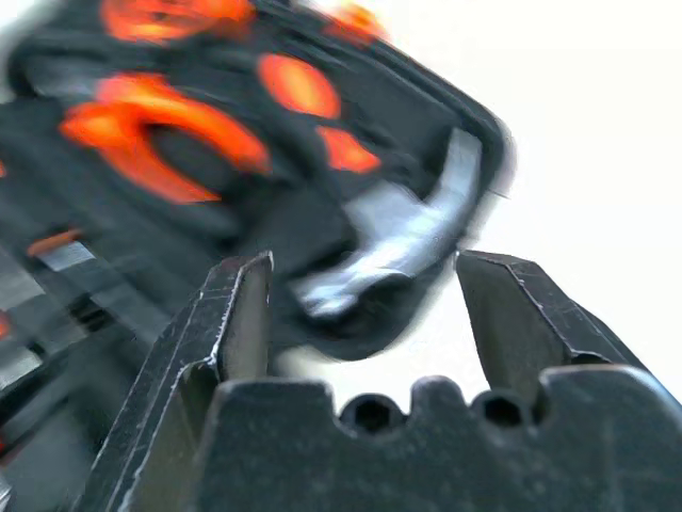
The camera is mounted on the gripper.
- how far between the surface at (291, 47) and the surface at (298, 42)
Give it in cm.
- 0.8 centimeters.
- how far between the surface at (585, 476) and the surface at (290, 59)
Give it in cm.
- 22.0 centimeters.
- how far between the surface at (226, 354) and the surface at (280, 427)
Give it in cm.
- 1.6 centimeters.
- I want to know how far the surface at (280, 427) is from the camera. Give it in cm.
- 5.4 centimeters.
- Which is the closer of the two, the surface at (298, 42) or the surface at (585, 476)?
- The surface at (585, 476).
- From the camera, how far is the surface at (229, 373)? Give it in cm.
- 6.5 centimeters.
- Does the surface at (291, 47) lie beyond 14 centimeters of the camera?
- Yes.
